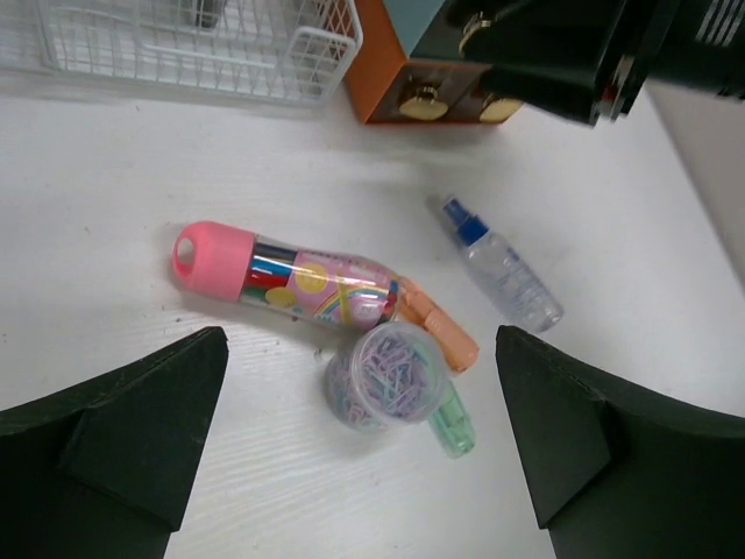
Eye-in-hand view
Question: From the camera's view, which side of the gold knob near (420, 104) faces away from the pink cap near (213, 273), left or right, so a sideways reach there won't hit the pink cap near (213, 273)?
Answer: right

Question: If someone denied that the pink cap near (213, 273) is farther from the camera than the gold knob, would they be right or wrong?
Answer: right

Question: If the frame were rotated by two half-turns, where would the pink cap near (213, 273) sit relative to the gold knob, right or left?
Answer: left

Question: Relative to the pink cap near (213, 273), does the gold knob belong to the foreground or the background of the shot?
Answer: the background

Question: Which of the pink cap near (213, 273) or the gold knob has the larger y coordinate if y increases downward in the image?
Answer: the pink cap

